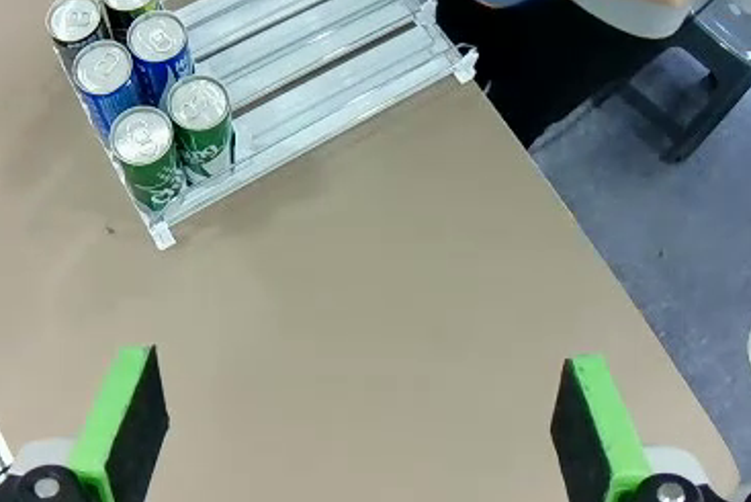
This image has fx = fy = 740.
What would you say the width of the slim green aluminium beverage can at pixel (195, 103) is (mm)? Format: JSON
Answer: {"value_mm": 46}
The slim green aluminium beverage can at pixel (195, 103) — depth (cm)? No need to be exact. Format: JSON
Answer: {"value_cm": 59}
